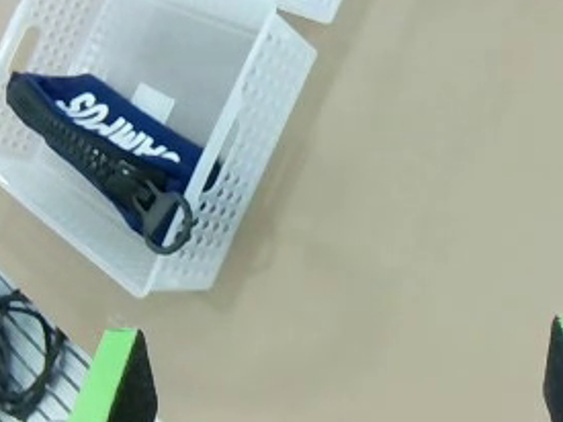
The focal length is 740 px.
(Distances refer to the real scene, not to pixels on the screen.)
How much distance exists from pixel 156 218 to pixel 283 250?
0.304 ft

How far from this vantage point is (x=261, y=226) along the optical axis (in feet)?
1.746

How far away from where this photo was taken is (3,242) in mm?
705

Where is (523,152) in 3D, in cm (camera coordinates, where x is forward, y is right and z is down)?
(43.2, 14.5, -3.4)

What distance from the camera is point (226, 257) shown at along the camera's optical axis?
54.4 centimetres

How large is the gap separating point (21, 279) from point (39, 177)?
0.101m

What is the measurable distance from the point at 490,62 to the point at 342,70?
10.9cm

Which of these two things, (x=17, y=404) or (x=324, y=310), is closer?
(x=324, y=310)

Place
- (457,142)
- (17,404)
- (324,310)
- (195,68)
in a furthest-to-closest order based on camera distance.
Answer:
(17,404) → (195,68) → (324,310) → (457,142)

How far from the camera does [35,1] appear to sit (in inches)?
25.12

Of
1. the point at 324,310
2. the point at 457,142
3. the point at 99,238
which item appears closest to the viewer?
the point at 457,142

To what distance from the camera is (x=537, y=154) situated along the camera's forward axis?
0.426 meters

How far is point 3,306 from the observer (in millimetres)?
870

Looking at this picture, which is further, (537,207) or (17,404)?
(17,404)

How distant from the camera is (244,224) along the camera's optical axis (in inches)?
21.26

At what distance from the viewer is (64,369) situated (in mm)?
825

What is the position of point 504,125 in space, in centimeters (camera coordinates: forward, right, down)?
(44.1, 13.7, -5.1)

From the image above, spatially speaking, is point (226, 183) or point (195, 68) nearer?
point (226, 183)

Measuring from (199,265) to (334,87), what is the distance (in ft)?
0.515

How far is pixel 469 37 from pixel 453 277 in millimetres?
156

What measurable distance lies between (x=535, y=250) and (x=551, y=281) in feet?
0.069

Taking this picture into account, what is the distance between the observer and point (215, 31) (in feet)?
1.930

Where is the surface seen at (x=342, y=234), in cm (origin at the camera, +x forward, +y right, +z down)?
(49.3, 4.0, 1.6)
